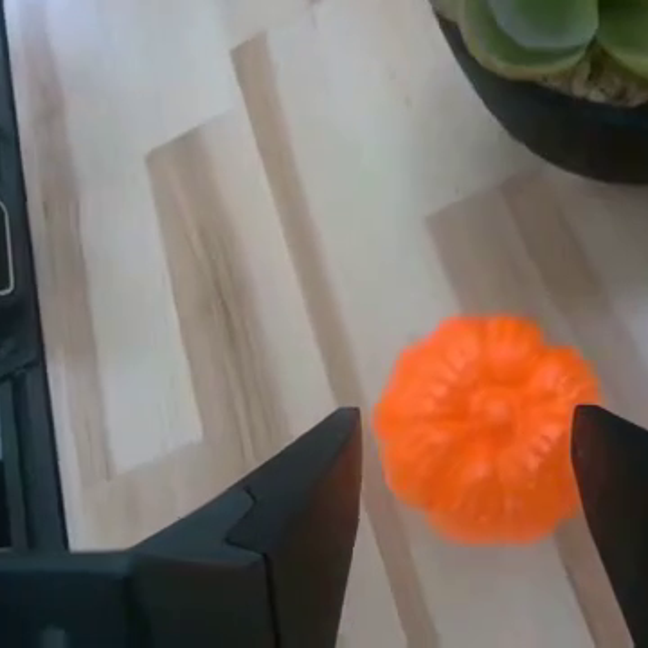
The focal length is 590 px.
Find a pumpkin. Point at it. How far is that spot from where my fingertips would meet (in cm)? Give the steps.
Where the fingertips would meet: at (469, 425), depth ≈ 10.9 cm
Pumpkin: at (486, 429), depth ≈ 12.0 cm
Ahead = object depth - fingertip depth = 12.0 - 10.9 = 1.1 cm
Right of the fingertips ≈ 0.5 cm
Down from the fingertips ≈ 0.3 cm
Distance = √(ahead² + right² + down²) = √(1.1² + 0.5² + 0.3²) = 1.2 cm
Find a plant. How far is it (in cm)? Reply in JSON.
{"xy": [647, 72], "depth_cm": 10.1}
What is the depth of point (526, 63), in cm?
9.8
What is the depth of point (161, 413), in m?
0.188
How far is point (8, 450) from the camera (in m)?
0.198
